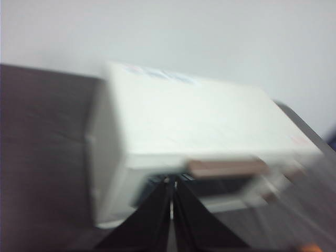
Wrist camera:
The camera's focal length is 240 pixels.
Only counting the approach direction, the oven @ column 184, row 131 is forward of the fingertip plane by 201 mm.
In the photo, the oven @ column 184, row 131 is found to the right of the gripper.
